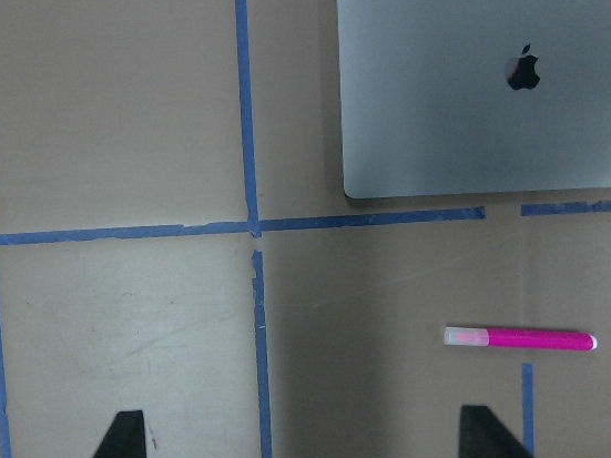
Please state the horizontal and vertical adjustment that aligns the gripper's axis with the notebook at column 478, row 78. Use centimetres.
=> right: 17.5 cm and up: 16.0 cm
What is the depth gap between the gripper fingertips and the pen at column 519, row 341, along the approach direction only, in centimetres?
=> 29.5 cm
How far is the pen at column 519, row 341 laterally from where the fingertips are, in centimetres?
=> right: 21.8 cm
